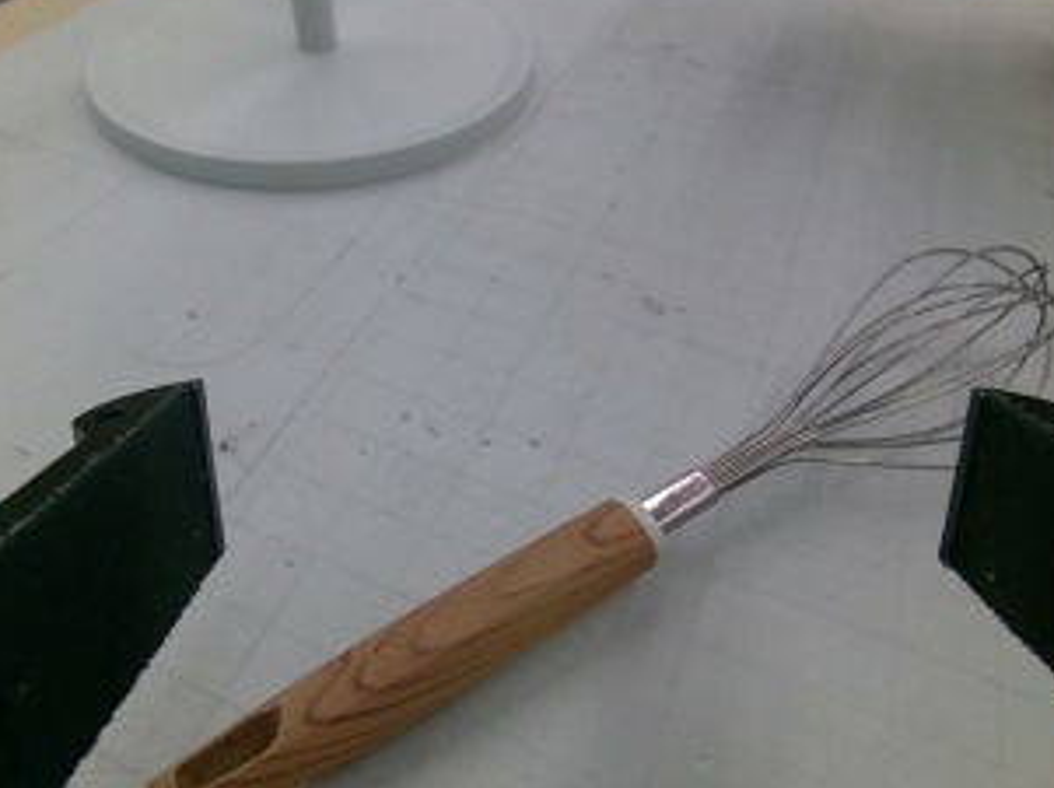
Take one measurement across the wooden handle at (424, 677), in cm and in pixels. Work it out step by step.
Real size ≈ 2.0 cm
Edges: (393, 626), (442, 706)
Apparent size = sqrt((442 - 393)^2 + (706 - 626)^2) = 94 px
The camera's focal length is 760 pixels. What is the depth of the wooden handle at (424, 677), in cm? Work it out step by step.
Depth = focal length * real size / apparent size = 760 * 2.0 / 94 = 16.2 cm
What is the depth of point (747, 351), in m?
0.256
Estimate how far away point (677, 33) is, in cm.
41.9
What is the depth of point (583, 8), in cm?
43.4
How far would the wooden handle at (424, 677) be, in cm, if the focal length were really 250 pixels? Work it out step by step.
Depth = focal length * real size / apparent size = 250 * 2.0 / 94 = 5.3 cm
